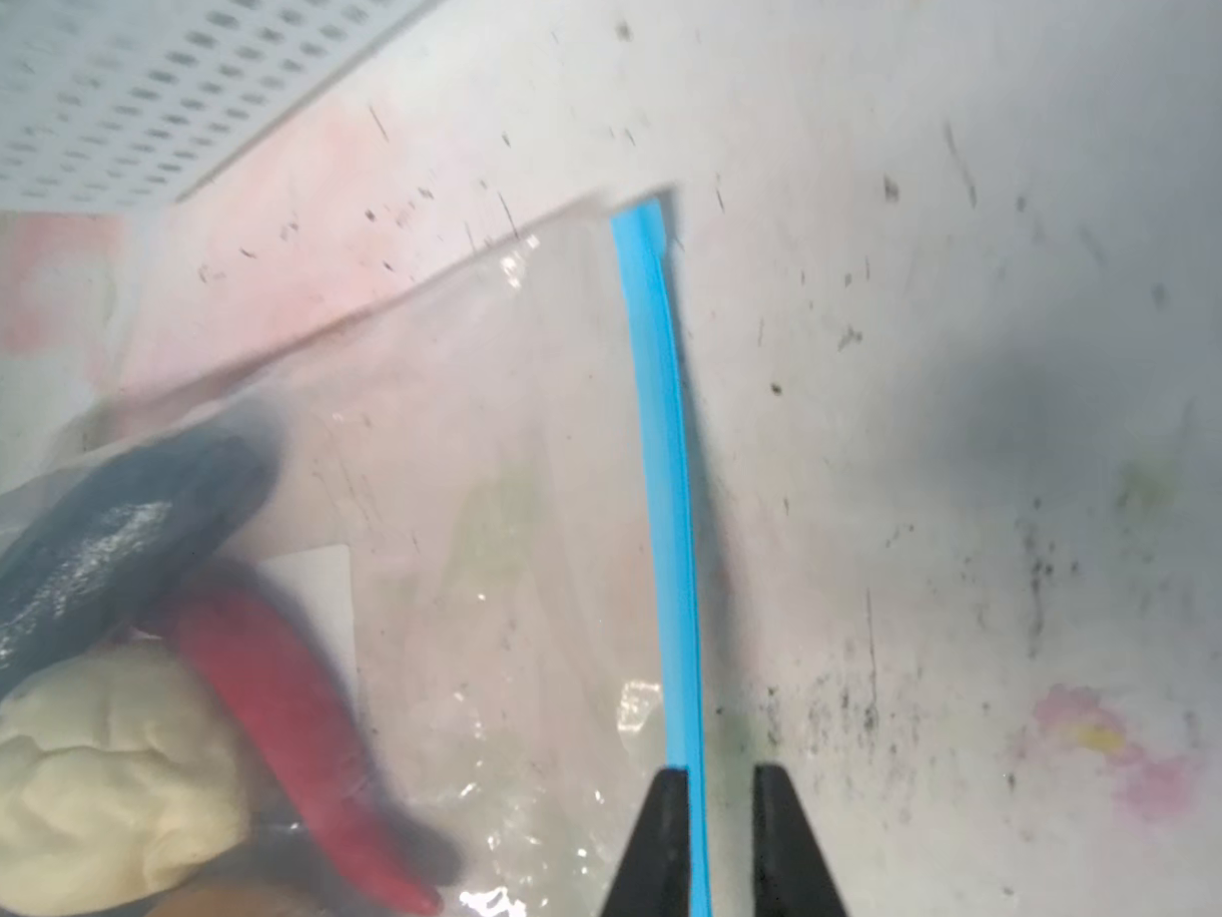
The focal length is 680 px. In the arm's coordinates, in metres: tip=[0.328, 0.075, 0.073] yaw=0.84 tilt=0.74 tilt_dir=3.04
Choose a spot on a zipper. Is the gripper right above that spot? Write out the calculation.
Zipper: pixel (673, 514)
Where the gripper would land: (837, 689)
Offset right in the picture ≈ -0.038 m
Offset up in the picture ≈ 0.036 m
Picture right, in the arm's axes = (cos(yaw), sin(yaw)) = (cos(0.84), sin(0.84)) = (0.667, 0.745)
Picture up, in the arm's axes = (-sin(yaw), cos(yaw)) = (-0.745, 0.667)
Move = offset right · picture right + offset up · picture up = -0.038 · (0.667, 0.745) + 0.036 · (-0.745, 0.667) = (-0.052, -0.004) m
Target = tip + move = (0.328, 0.075) + (-0.052, -0.004) = (0.276, 0.071) m
Distance to move = √((-0.052)² + (-0.004)²) = 0.052 m
Lined up (within 0.02 m)? 0.052 ≥ 0.02, so no
